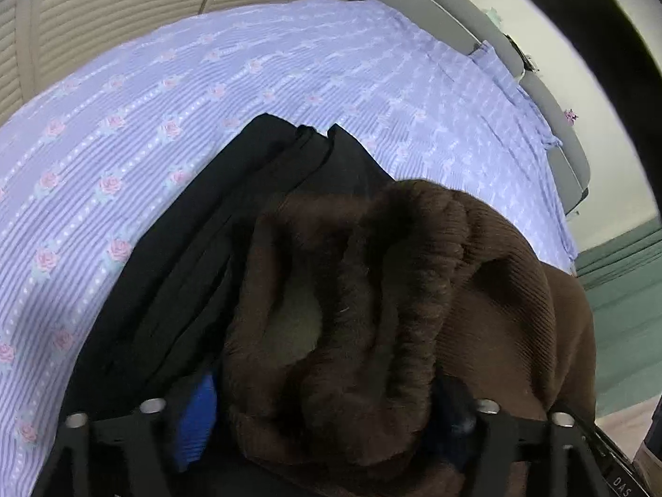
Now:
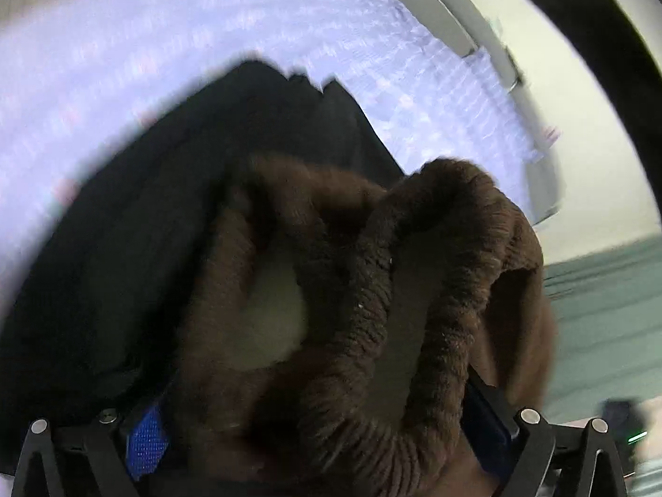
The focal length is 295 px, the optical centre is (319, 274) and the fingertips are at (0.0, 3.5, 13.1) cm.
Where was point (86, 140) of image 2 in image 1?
[131, 204]
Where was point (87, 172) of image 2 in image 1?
[137, 231]
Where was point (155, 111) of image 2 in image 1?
[188, 171]
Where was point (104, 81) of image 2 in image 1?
[135, 148]
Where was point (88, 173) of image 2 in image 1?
[137, 232]
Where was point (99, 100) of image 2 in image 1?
[134, 165]
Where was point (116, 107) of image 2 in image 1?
[151, 172]
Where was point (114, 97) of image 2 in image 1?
[148, 162]
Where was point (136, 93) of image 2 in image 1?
[167, 156]
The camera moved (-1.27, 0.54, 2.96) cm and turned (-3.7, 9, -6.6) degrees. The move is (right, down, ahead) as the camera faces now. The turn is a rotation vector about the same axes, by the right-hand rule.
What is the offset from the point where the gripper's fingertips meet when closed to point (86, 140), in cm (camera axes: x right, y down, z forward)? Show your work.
Same point in image 1: (131, 204)
Lens distortion: too large to triangulate
Depth by eye ≈ 14.3 cm
Right of the camera ≈ -16.6 cm
Down from the camera ≈ -9.6 cm
Offset = (right, down, depth) - fingertips = (-16.6, -9.6, 14.3) - (0.0, 3.5, 13.1) = (-16.6, -13.1, 1.2) cm
Between the fingers? no
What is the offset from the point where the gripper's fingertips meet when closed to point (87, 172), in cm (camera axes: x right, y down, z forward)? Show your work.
Same point in image 1: (137, 231)
Lens distortion: too large to triangulate
Depth by eye ≈ 14.2 cm
Right of the camera ≈ -15.6 cm
Down from the camera ≈ -6.9 cm
Offset = (right, down, depth) - fingertips = (-15.6, -6.9, 14.2) - (0.0, 3.5, 13.1) = (-15.6, -10.4, 1.1) cm
Between the fingers? no
